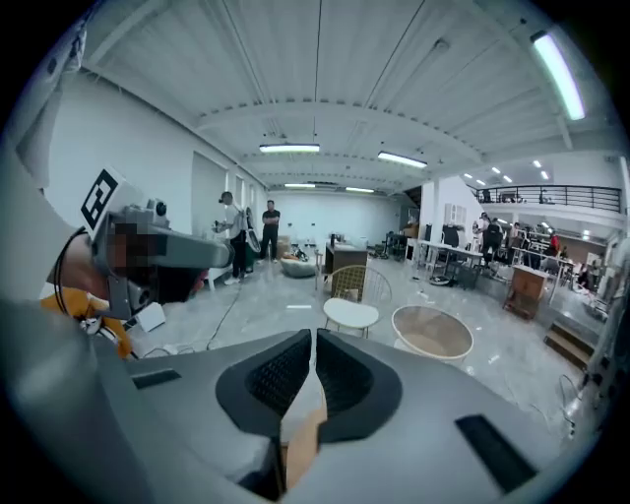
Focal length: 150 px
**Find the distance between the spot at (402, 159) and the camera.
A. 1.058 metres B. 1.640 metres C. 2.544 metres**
C. 2.544 metres

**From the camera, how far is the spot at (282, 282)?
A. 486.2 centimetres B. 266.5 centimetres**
B. 266.5 centimetres

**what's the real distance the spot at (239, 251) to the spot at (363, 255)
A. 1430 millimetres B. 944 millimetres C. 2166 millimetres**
C. 2166 millimetres

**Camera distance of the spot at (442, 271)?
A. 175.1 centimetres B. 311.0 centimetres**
B. 311.0 centimetres

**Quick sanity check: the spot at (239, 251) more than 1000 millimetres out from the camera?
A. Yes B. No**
A. Yes

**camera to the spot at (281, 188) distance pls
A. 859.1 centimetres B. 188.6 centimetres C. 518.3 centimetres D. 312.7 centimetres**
C. 518.3 centimetres

